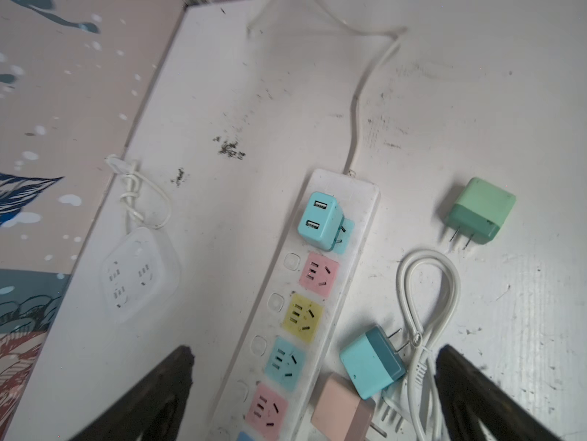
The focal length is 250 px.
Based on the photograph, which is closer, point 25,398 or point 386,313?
point 386,313

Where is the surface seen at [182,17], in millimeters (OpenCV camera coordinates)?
(-237, -408, 545)

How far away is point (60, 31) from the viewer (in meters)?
0.395

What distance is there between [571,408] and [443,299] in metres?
0.110

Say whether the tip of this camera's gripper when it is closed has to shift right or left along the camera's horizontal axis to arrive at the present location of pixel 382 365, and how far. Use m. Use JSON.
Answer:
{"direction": "right", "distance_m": 0.071}

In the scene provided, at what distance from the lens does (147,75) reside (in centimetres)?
51.0

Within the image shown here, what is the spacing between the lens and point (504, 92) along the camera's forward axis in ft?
0.826

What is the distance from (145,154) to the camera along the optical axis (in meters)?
0.439

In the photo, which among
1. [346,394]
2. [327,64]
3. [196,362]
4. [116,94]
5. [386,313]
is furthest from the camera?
[116,94]

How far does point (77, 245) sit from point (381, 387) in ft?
1.711

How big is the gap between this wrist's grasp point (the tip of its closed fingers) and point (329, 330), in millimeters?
149

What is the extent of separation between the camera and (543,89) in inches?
9.37

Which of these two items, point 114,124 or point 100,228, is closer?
point 100,228

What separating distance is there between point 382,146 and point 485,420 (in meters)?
0.266

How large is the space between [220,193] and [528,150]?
1.195 feet

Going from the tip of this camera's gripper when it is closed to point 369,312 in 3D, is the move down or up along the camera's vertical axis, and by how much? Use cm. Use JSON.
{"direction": "down", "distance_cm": 3.9}

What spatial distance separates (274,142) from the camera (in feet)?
1.140

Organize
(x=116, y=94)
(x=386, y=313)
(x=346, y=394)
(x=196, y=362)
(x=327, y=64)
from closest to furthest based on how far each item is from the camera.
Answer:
(x=346, y=394), (x=386, y=313), (x=196, y=362), (x=327, y=64), (x=116, y=94)

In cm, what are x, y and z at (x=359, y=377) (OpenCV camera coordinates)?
(5.8, 12.8, 21.5)

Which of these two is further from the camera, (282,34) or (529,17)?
(282,34)

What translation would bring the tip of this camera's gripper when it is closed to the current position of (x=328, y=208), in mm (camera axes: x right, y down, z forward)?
(25, -58, 118)

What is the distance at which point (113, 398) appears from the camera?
33.6 cm

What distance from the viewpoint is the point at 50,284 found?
1.439 ft

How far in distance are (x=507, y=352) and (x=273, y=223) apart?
0.259 m

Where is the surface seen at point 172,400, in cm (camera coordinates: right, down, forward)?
(-4.0, 5.6, 8.7)

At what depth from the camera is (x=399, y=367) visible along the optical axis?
8.09 inches

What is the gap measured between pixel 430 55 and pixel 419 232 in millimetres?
213
